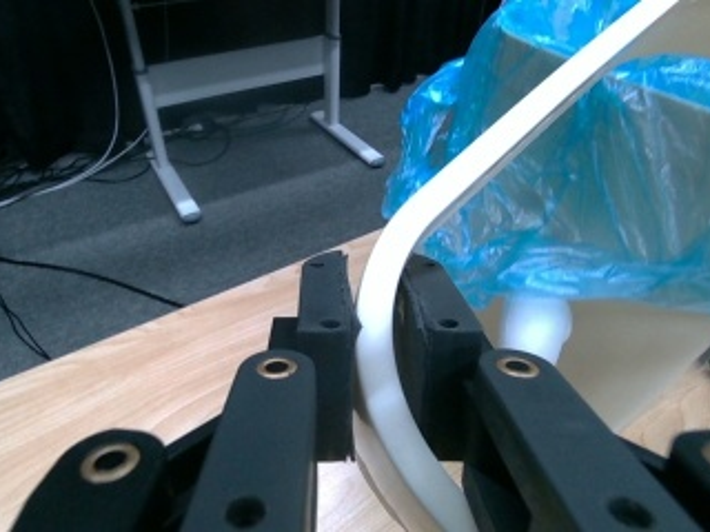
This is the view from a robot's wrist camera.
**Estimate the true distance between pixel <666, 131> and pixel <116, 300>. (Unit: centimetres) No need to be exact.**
137

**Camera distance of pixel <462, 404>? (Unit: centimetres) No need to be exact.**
8

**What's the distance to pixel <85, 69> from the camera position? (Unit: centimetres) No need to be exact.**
165

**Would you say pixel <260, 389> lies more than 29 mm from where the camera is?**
Yes

